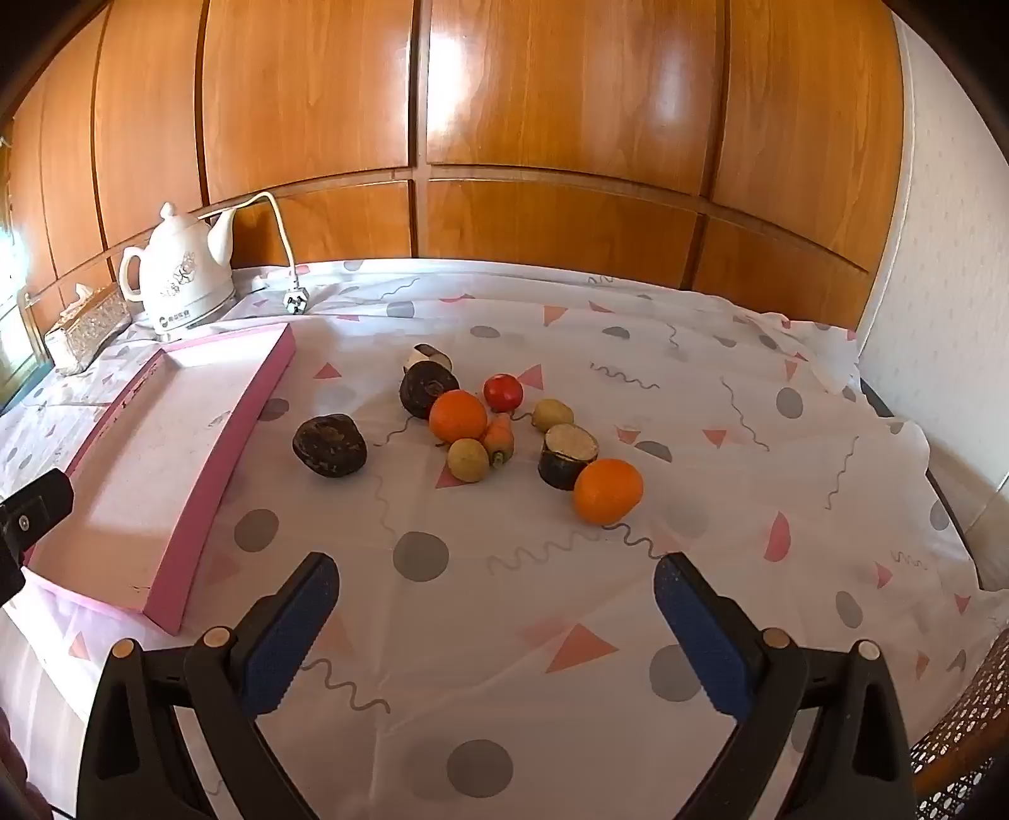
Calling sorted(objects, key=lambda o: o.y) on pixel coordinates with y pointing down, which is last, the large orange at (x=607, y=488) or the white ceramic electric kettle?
The large orange
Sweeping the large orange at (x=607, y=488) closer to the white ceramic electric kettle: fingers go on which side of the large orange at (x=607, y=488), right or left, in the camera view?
Right
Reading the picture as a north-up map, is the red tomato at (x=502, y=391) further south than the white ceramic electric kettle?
Yes
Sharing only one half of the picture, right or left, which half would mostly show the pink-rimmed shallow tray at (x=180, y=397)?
Left
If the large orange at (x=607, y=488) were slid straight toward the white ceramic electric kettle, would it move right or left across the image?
Left
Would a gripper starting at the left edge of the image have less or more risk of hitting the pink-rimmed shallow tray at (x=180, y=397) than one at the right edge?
More
